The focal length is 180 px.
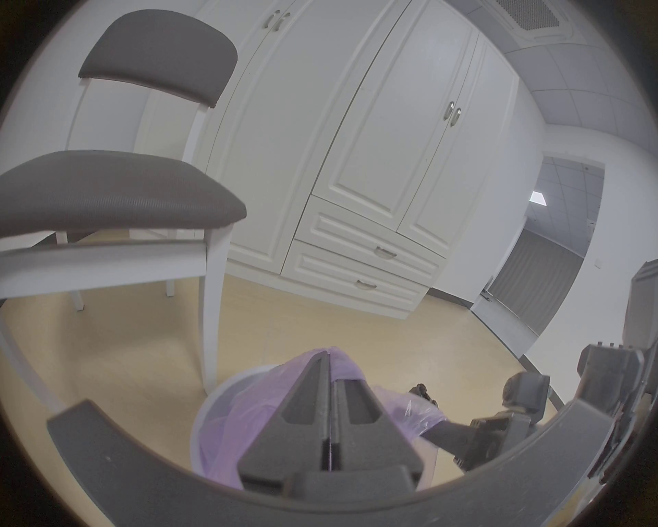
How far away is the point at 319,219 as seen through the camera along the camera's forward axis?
2.197ft

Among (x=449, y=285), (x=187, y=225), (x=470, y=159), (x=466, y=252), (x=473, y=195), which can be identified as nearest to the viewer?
(x=187, y=225)

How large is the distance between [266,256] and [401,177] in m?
0.64

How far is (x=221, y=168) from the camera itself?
530mm

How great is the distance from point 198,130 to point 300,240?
50.0 centimetres

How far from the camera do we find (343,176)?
61.2 centimetres

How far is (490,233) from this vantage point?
4.867 ft

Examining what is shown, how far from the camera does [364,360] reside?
62.3 centimetres

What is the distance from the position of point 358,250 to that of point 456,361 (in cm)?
89.0

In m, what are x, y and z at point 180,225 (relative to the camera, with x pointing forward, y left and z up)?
(0.123, 0.127, 0.033)

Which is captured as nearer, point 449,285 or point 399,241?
point 399,241

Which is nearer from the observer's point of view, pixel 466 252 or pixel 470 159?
pixel 470 159

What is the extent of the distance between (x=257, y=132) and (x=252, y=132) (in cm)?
1.6

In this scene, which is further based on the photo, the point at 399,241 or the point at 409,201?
the point at 399,241

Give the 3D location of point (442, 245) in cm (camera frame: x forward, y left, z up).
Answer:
(81.1, -58.1, 9.9)

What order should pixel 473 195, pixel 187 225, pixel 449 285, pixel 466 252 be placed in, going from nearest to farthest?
1. pixel 187 225
2. pixel 473 195
3. pixel 466 252
4. pixel 449 285

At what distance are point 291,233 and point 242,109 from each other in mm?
495

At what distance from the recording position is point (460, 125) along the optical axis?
543 mm

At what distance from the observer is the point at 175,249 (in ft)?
0.48

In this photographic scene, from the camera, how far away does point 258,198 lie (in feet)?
1.98

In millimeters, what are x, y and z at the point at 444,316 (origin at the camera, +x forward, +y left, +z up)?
(1374, -1026, -461)

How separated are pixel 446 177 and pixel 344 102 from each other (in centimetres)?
53.3

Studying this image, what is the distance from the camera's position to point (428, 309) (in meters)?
1.35
